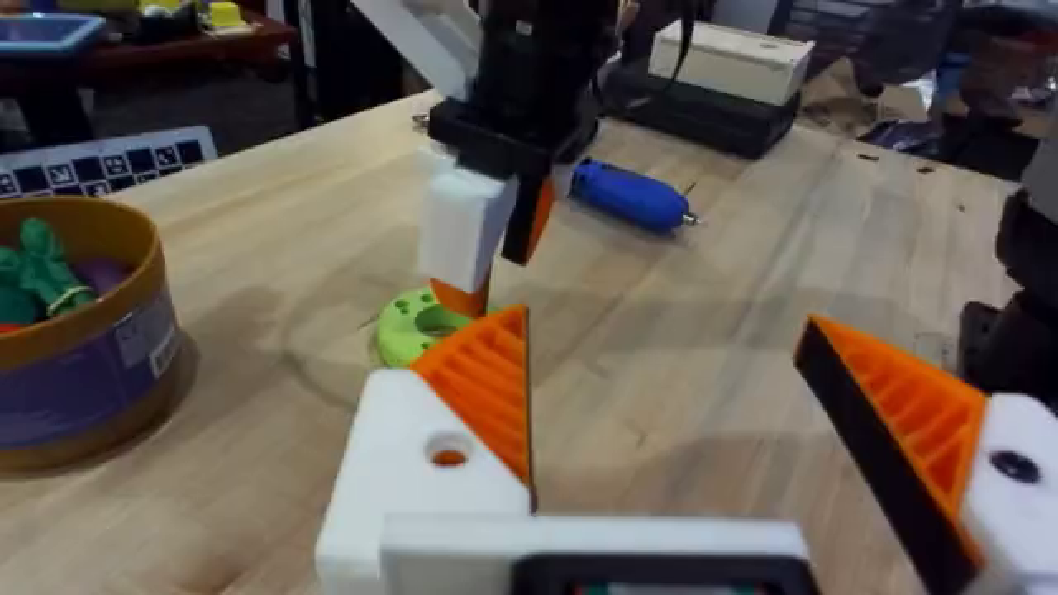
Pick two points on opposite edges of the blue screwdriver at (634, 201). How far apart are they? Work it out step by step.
Real size ≈ 4.7 cm
Opposite edges: (626, 221), (645, 175)
Size in the image = √((645 − 626)² + (221 − 175)²) = 50 px
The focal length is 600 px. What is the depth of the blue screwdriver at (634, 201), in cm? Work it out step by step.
Distance from the camera = focal length × real size ÷ size in the image = 600 × 4.7 ÷ 50 = 56.4 cm
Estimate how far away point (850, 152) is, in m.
0.820
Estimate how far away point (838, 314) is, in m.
0.504
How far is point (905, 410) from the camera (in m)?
0.165
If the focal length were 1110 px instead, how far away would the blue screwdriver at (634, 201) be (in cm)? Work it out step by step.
Distance from the camera = focal length × real size ÷ size in the image = 1110 × 4.7 ÷ 50 = 104.3 cm
